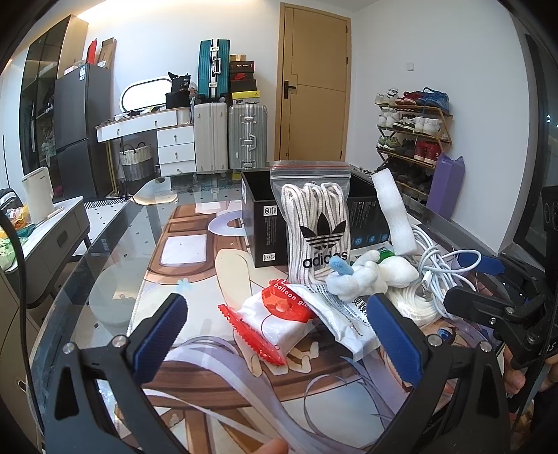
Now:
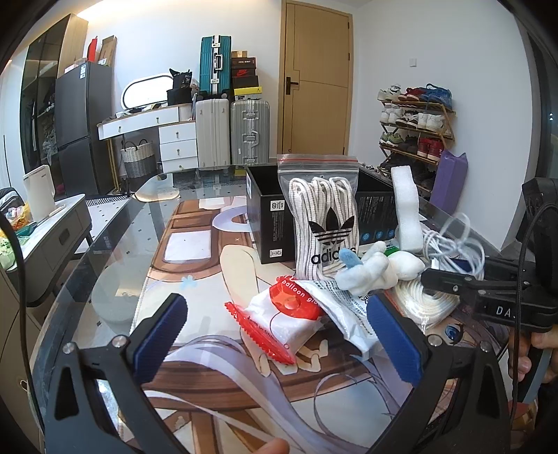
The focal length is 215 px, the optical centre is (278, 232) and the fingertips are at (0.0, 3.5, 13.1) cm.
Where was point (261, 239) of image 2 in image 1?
[254, 243]
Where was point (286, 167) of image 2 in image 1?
[278, 173]
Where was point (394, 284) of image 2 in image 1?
[384, 290]
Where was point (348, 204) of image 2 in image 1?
[339, 209]
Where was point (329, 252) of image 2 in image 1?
[320, 256]
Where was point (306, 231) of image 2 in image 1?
[297, 236]
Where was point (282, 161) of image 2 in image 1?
[274, 167]
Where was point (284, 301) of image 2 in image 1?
[276, 304]
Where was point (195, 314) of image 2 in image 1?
[190, 316]
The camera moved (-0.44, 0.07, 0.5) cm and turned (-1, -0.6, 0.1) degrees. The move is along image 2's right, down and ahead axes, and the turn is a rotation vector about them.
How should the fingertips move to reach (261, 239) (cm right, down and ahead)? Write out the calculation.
Same point in image 1: (254, 243)
Lens distortion: small
Without the rotation = (254, 243) rotated by (1, 0.6, -0.1) degrees = (256, 239)
Parallax in x = 256 - 261 = -5 px, too small to triangulate
Depth ≈ 19.0 cm
Right of the camera = (x - centre x) × depth / focal length = (261 - 278) × 19.0 / 215 = -1.5 cm
Down from the camera = (y - centre y) × depth / focal length = (239 - 232) × 19.0 / 215 = 0.6 cm
From the fingertips = (right, down, depth) - fingertips = (-1.5, 0.6, 19.0) - (0.0, 3.5, 13.1) = (-1.5, -2.9, 5.9) cm
If I closed now, would that point be between the fingertips? no
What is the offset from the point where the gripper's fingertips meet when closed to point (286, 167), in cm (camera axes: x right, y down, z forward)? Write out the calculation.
Same point in image 1: (278, 173)
Lens distortion: small
Without the rotation = (278, 173) rotated by (1, 0.6, -0.1) degrees = (280, 169)
Parallax in x = 280 - 286 = -6 px, too small to triangulate
Depth ≈ 17.2 cm
Right of the camera ≈ 0.7 cm
Down from the camera ≈ -5.4 cm
From the fingertips = (right, down, depth) - fingertips = (0.7, -5.4, 17.2) - (0.0, 3.5, 13.1) = (0.7, -8.9, 4.1) cm
If I closed now, would that point be between the fingertips? no
